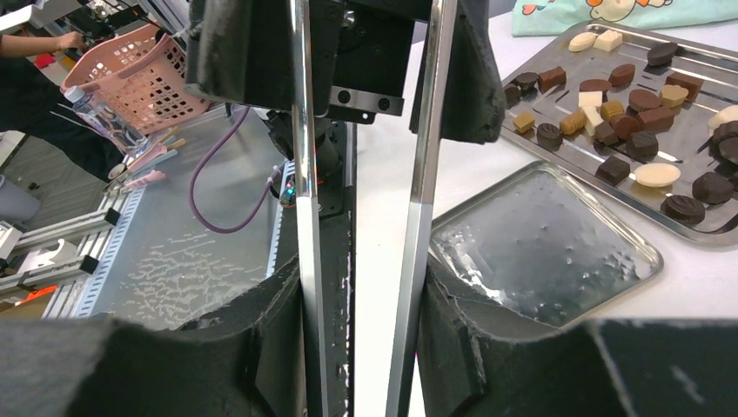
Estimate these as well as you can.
Relative to the camera, the surface at (573, 71) sits at a depth of 54.7 cm.
In this photo, of the surface at (285, 136) and the surface at (506, 249), the one closer to the camera is the surface at (506, 249).
By my estimate, the surface at (308, 114) is 10.2 cm from the camera.
The surface at (688, 217) lies at roughly 37.3 cm from the camera.
The distance of the surface at (285, 136) from the surface at (308, 114) is about 41.0 cm.
The surface at (506, 249) lies at a distance from the surface at (573, 71) of about 31.1 cm.
Seen from the camera, the surface at (706, 76) lies at a depth of 46.5 cm.
The real-world distance between the surface at (317, 327) and the surface at (688, 217) is approximately 43.1 cm.
